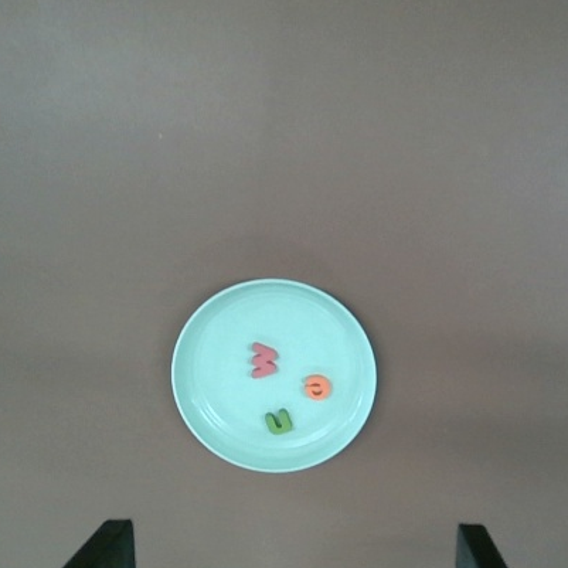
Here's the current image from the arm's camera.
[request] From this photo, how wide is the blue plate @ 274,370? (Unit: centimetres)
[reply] 19.8 centimetres
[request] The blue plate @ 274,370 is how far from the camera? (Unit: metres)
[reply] 0.548 metres
